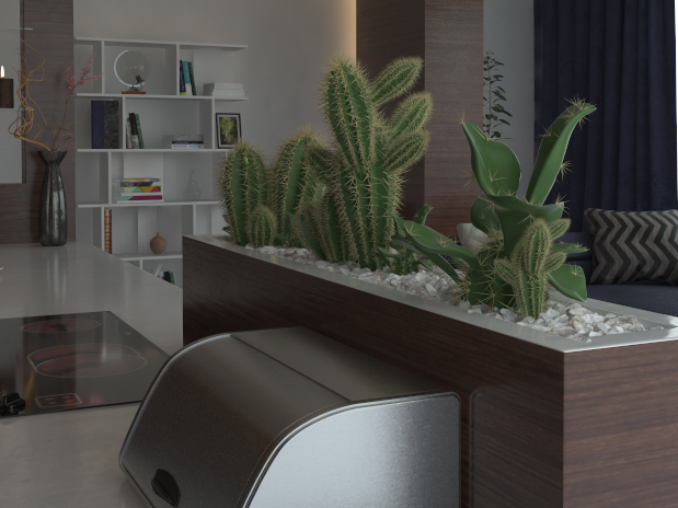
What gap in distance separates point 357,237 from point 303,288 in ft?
0.31

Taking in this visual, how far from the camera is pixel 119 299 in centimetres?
227

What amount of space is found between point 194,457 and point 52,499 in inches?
8.1

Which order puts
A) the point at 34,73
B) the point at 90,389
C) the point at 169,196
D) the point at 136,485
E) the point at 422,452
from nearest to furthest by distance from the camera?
the point at 422,452, the point at 136,485, the point at 90,389, the point at 34,73, the point at 169,196

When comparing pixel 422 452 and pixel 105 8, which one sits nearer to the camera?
pixel 422 452

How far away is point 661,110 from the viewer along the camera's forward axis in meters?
6.57

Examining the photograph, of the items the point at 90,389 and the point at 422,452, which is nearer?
the point at 422,452

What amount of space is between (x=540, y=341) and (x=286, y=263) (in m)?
0.55

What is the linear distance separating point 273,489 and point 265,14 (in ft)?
21.4

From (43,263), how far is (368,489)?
2.37 m

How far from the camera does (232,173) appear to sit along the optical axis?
4.84 feet

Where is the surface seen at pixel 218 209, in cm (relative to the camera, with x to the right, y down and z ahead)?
(-86, -32, 694)

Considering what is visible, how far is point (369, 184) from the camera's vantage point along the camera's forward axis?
116 centimetres

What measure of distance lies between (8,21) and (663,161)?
177 inches

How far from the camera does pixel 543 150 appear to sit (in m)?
0.94

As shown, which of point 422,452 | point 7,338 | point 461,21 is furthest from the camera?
point 461,21

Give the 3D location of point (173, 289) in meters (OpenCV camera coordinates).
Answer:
(-0.41, 0.09, 2.43)

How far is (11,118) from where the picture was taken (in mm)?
6334

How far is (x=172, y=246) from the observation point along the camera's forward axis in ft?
22.5

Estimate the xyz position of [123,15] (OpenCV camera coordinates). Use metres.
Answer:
(-1.47, -1.63, 6.55)

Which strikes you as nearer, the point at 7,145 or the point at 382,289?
the point at 382,289

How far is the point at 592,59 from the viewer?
7113 mm

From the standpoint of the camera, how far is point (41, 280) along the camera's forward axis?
259 cm
